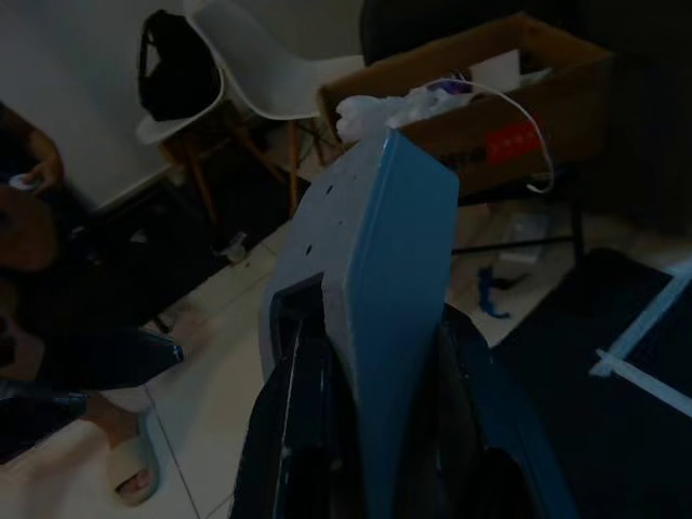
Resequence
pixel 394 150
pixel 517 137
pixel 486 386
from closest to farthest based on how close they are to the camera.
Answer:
pixel 486 386
pixel 394 150
pixel 517 137

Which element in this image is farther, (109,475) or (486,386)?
(109,475)

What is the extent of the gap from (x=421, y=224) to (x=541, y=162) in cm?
74.9

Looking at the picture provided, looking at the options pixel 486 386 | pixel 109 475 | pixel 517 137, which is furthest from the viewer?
pixel 109 475

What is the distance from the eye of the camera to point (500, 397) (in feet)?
0.22

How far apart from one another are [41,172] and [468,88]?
111.1cm

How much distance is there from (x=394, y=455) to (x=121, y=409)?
1223 mm

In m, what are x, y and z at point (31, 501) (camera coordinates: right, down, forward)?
(-0.753, 0.599, 1.063)

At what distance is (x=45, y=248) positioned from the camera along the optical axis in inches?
41.08

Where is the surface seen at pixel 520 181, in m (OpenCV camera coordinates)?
(0.311, -0.126, 0.786)

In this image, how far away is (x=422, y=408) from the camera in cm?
7.9

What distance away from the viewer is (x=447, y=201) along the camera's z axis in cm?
10.0

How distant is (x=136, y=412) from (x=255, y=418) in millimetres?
1294

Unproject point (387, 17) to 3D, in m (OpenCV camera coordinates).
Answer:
(0.088, -0.493, 0.930)

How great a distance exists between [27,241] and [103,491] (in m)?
0.60

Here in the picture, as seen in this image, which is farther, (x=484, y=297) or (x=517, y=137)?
(x=484, y=297)

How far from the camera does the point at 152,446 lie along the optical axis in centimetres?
107.7

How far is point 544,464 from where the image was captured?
61 millimetres

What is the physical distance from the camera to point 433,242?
0.09 metres

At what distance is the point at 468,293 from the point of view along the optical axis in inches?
43.33

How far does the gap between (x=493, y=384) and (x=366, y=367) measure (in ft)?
0.07

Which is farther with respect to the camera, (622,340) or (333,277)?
(622,340)

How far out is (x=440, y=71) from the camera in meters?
0.91
